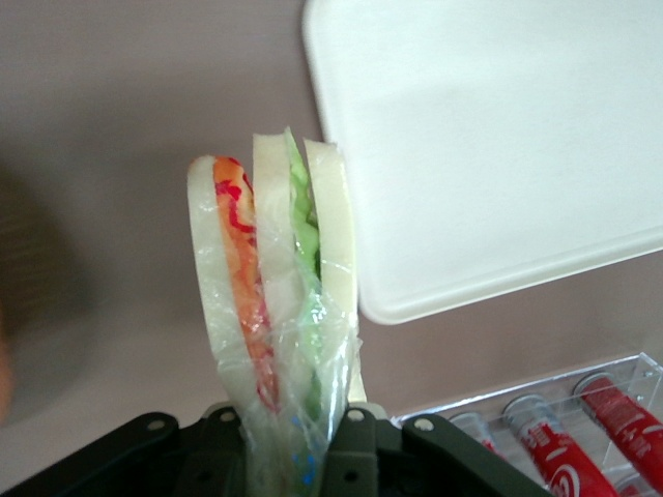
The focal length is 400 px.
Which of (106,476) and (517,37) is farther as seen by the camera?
(517,37)

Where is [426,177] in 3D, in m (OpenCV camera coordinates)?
(0.069, -0.058, 0.304)

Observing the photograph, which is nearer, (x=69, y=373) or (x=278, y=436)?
(x=278, y=436)

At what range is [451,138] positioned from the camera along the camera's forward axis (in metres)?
0.293

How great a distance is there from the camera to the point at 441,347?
1.304 feet

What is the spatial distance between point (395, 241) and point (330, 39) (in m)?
0.153

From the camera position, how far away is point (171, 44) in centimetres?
23.5

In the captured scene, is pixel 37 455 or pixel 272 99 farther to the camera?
pixel 37 455

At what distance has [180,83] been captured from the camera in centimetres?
24.6

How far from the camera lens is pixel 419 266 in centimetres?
34.0

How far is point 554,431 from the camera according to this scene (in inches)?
16.75

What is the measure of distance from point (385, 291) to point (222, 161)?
225mm

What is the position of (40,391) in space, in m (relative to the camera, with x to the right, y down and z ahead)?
(-0.246, 0.116, 0.335)

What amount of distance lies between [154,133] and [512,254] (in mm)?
301

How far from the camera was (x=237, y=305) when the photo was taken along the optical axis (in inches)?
4.84

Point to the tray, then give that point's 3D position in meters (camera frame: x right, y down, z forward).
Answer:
(486,145), at (0.114, -0.082, 0.301)

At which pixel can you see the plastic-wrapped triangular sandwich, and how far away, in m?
(276, 300), 0.123 m

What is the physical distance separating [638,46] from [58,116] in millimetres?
392

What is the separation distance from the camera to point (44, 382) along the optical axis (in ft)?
1.087
